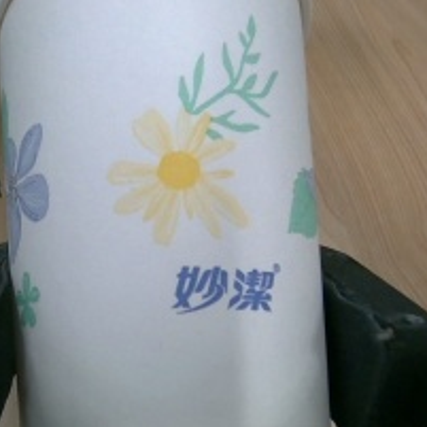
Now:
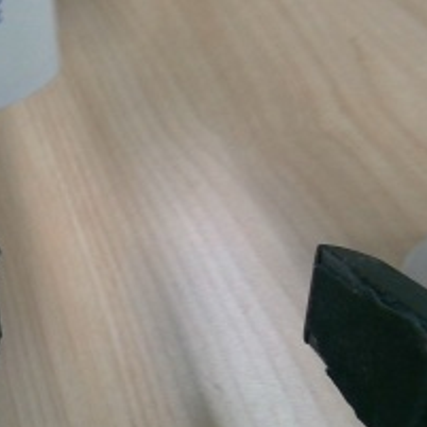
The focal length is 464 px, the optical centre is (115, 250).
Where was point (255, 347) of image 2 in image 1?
out of view
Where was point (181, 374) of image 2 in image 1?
out of view
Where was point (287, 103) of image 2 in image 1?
[416, 206]
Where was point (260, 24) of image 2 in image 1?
[395, 127]
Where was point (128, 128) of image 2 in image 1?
hidden
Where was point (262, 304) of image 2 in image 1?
hidden
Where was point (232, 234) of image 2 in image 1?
hidden
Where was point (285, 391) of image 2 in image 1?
out of view
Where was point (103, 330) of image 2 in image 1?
hidden
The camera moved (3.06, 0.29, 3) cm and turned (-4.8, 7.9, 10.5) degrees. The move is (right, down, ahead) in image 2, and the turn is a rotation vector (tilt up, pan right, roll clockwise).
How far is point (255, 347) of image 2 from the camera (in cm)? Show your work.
Same point in image 1: out of view, so can't triangulate
Depth by eye ~ 17.1 cm
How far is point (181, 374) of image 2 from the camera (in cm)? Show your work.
Same point in image 1: out of view, so can't triangulate
Depth by eye ~ 16.9 cm
